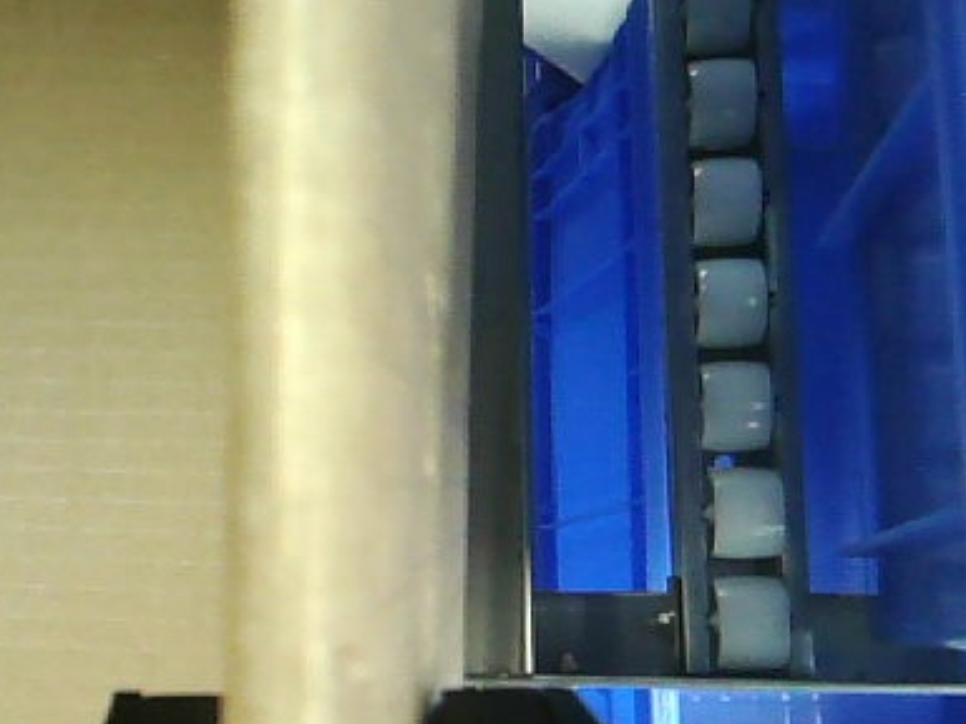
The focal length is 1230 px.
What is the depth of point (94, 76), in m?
0.322
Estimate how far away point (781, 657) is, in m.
0.395
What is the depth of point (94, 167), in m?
0.321
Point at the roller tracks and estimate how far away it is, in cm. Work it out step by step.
Position in the image: (728, 300)
Opposite edges: (666, 277), (786, 271)
Size in pixels = sqrt((786 - 666)^2 + (277 - 271)^2) = 120 px
Real size ≈ 4.0 cm
Depth = focal length * real size / size in pixels = 1230 * 4.0 / 120 = 41.0 cm
